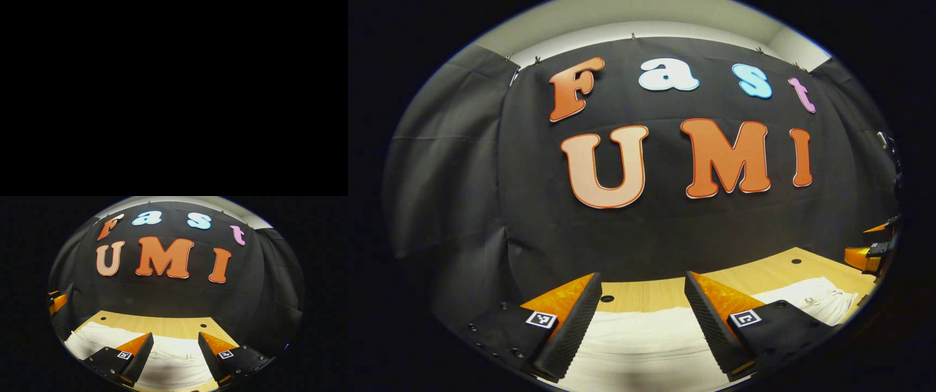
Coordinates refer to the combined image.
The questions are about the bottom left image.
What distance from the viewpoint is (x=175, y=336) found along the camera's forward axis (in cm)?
48.9

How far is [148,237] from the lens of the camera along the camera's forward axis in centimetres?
43.3

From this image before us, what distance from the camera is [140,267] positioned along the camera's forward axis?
1.678 feet

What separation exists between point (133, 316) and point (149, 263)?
50.0 centimetres

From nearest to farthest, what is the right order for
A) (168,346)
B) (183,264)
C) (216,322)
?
1. (168,346)
2. (183,264)
3. (216,322)

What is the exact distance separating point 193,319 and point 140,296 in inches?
19.50

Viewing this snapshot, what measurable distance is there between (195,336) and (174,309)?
284 millimetres

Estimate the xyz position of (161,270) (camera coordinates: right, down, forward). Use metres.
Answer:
(-0.080, -0.187, 0.541)

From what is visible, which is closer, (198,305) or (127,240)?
(127,240)

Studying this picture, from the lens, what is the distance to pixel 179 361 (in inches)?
11.39

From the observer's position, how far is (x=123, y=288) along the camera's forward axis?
0.56 m

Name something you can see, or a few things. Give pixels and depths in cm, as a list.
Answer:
- trousers [174,361]: 28.6 cm
- light wooden table [163,326]: 58.3 cm

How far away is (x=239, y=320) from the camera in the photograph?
719mm

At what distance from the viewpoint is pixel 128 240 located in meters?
0.42

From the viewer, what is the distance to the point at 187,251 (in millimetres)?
505

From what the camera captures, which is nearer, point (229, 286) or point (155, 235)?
point (155, 235)

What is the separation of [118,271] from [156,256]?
0.963 feet

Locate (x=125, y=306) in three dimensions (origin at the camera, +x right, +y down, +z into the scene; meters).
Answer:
(-0.393, 0.093, 0.616)
